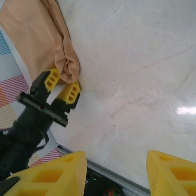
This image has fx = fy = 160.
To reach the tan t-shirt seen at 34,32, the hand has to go left.
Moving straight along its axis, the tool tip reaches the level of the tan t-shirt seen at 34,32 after 10.4 inches.
